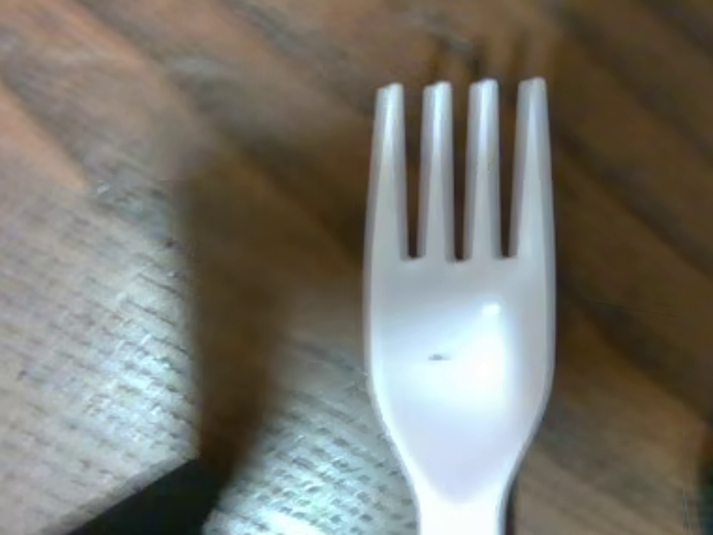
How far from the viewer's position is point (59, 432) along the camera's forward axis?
3.94 inches

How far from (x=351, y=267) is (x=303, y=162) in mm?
16

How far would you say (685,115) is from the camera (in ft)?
0.247

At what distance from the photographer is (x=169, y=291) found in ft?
0.299

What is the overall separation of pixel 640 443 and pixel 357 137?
0.209 ft

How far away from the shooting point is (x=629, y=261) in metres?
0.082

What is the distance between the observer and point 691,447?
89 mm

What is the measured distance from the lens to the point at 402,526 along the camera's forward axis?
0.099 meters

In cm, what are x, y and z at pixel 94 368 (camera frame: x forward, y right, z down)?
(9.6, -3.8, 1.5)

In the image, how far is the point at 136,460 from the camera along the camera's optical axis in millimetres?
100

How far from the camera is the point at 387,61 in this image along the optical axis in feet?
0.256

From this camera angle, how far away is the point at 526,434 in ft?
0.295

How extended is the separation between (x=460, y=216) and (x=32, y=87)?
5.7 centimetres

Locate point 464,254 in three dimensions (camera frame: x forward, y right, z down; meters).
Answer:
(0.084, 0.015, -0.002)

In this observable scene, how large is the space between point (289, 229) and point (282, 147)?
0.011m

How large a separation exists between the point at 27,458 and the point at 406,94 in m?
0.081

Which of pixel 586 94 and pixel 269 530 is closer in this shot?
pixel 586 94

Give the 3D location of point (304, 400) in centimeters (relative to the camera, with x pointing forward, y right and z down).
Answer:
(9.4, -0.7, 2.0)

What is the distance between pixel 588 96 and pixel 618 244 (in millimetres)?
21

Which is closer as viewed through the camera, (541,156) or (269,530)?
(541,156)

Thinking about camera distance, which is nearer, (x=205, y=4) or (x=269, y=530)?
(x=205, y=4)
